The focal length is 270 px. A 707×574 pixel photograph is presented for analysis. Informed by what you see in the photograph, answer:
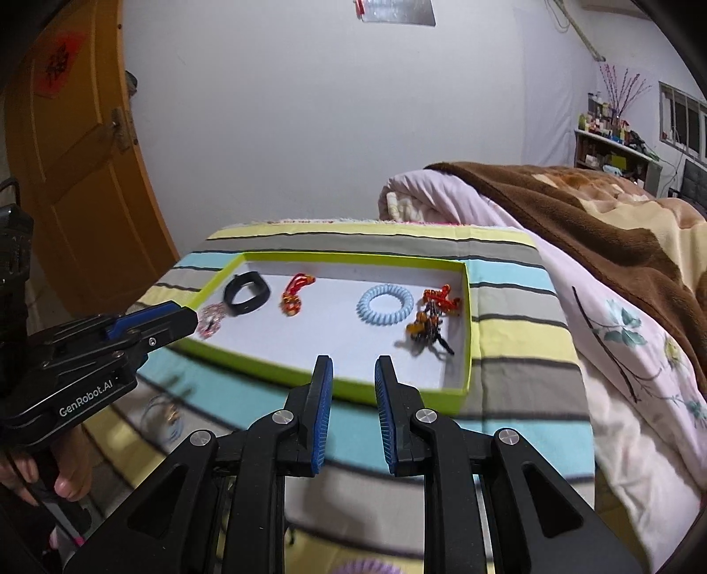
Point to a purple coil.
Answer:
(364, 566)

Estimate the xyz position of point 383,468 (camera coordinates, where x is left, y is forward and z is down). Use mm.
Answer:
(-21, 150, 111)

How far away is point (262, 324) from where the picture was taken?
0.27 meters

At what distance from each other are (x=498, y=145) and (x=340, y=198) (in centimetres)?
102.2

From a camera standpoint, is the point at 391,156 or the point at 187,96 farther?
the point at 391,156

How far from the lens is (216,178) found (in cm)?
108.5

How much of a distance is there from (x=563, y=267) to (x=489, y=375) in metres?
0.28

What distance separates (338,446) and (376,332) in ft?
0.36

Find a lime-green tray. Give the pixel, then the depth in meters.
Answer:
[353, 390], 0.179 meters

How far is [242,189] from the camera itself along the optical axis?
1.16 m

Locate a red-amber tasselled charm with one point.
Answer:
[293, 302]

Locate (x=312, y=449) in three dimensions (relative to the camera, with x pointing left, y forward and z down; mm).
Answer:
(11, 69, 44)

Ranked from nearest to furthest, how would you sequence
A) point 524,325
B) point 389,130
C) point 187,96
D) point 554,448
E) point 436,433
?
point 436,433
point 554,448
point 524,325
point 187,96
point 389,130

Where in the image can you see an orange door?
(74,154)

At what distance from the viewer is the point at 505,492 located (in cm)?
4.8

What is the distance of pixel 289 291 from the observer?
11.76 inches

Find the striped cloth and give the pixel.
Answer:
[522,353]

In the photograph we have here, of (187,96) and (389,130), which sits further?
(389,130)

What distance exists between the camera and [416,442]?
7.2 centimetres

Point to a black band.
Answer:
(247, 293)

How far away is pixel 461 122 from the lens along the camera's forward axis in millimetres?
1158

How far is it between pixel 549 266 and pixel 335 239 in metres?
0.34

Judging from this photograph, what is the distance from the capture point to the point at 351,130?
110.2 centimetres
